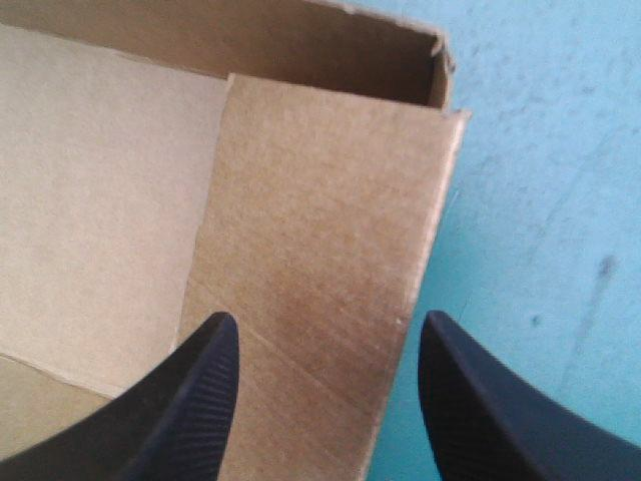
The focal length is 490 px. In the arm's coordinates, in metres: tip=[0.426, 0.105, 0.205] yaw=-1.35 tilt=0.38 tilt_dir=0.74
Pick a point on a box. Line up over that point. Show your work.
Box: at (136, 232)
Where the gripper would land: (340, 323)
Gap right in the image ≈ -0.122 m
Gap up in the image ≈ 0.017 m
Image right, in the arm's axes = (cos(yaw), sin(yaw)) = (cos(-1.35), sin(-1.35)) = (0.219, -0.976)
Image up, in the arm's axes = (-sin(yaw), cos(yaw)) = (0.976, 0.219)
Move = gap right × image right + gap up × image up = -0.122 × (0.219, -0.976) + 0.017 × (0.976, 0.219) = (-0.010, 0.123) m
New position = tip + move = (0.426, 0.105) + (-0.010, 0.123) = (0.416, 0.228) m
Distance to move = √((-0.010)² + 0.123²) = 0.123 m
Lined up already (within 0.02 m)? 0.123 ≥ 0.02, so no
